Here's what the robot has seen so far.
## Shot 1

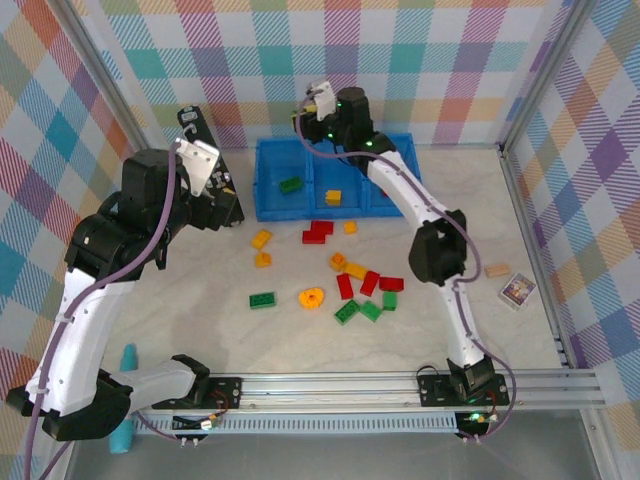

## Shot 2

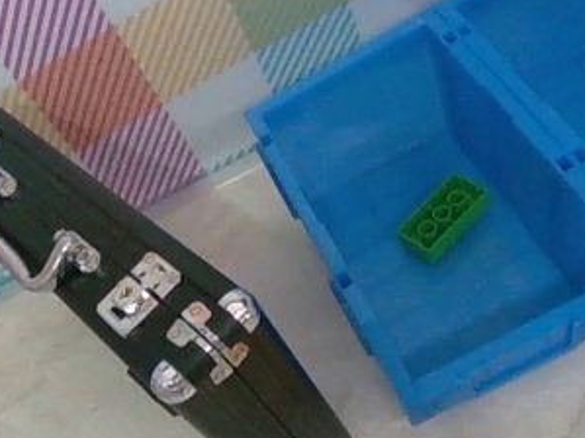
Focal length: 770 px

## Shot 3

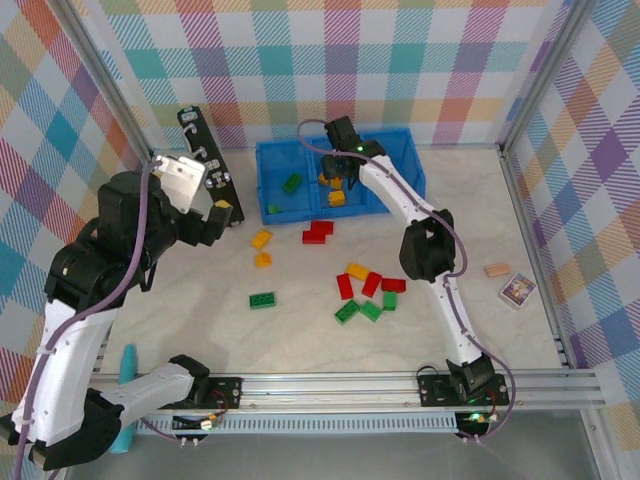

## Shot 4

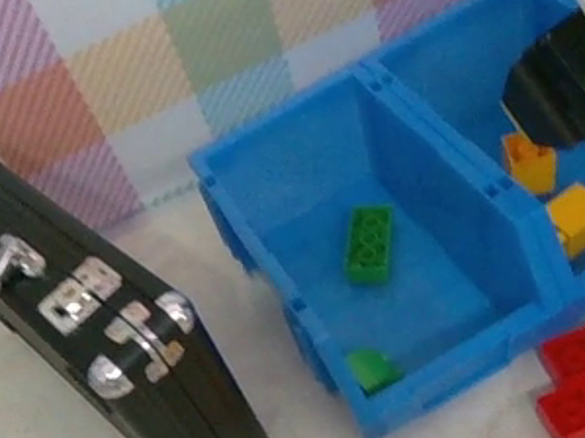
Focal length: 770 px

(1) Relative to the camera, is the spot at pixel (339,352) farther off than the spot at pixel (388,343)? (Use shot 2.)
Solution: yes
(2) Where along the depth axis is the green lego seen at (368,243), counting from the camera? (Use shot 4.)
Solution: 60.9cm
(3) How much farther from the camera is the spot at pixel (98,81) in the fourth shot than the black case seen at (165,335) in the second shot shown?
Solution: 29.3cm
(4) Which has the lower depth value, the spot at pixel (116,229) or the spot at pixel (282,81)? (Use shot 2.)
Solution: the spot at pixel (116,229)
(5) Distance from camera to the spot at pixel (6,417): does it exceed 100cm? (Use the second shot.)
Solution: no
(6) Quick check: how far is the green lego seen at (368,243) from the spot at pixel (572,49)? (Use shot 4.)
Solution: 22.3cm
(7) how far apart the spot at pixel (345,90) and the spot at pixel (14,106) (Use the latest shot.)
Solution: 27.0cm
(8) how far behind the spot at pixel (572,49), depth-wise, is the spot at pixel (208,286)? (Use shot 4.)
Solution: 21.4cm
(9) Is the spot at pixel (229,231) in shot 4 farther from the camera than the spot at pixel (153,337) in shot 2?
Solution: yes
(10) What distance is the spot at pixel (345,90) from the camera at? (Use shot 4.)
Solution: 61.1cm
